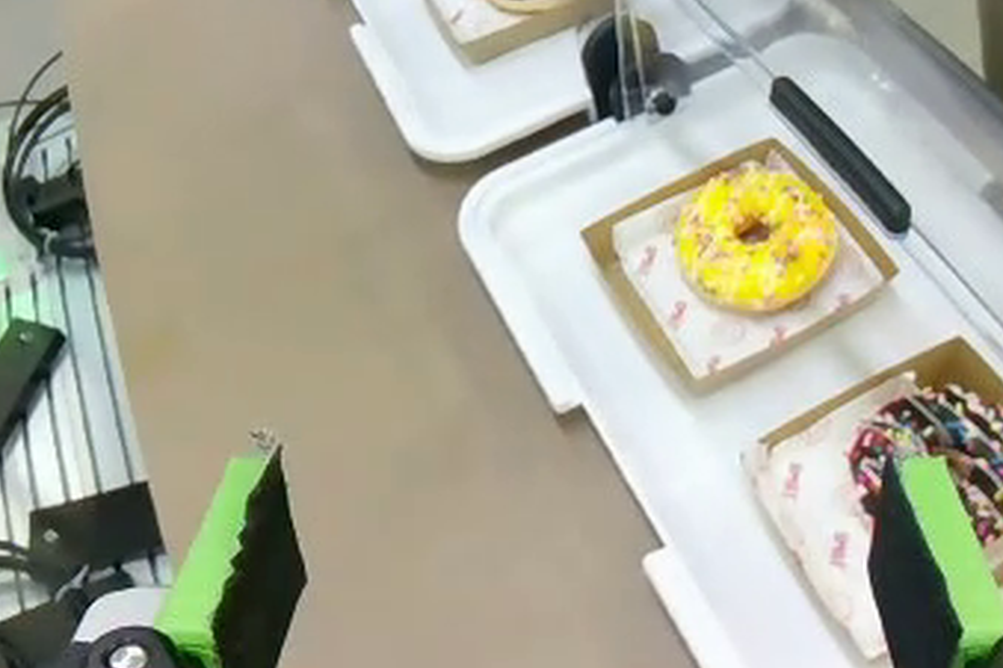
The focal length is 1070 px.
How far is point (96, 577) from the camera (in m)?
0.715
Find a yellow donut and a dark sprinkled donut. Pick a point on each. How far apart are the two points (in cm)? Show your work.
Yellow donut: pixel (758, 243), depth ≈ 63.3 cm
Dark sprinkled donut: pixel (951, 427), depth ≈ 50.4 cm
Gap in the image plane ≈ 11.6 cm
Depth gap = 63.3 − 50.4 = 12.9 cm
Total distance = √(gap in the image plane² + depth gap²) = √(11.6² + 12.9²) = 17.3 cm
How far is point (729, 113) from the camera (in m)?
0.715
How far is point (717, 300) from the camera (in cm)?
60.9
